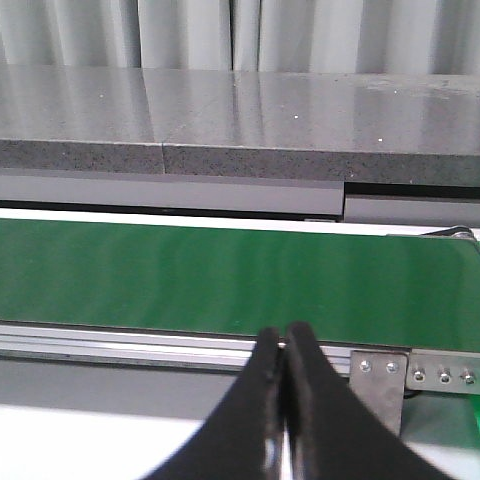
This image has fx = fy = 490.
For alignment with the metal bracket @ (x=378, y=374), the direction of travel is right.
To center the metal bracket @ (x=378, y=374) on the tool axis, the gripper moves 5.7 centimetres to the right and 11.9 centimetres down.
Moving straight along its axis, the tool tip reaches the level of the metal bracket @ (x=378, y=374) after 15.5 centimetres.
